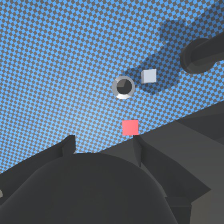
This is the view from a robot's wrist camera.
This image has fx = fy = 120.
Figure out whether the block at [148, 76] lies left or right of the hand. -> Right.
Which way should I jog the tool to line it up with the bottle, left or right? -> Right.
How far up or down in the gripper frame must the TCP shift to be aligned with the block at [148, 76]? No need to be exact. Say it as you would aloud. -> Up eleven centimetres.
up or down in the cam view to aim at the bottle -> Up.
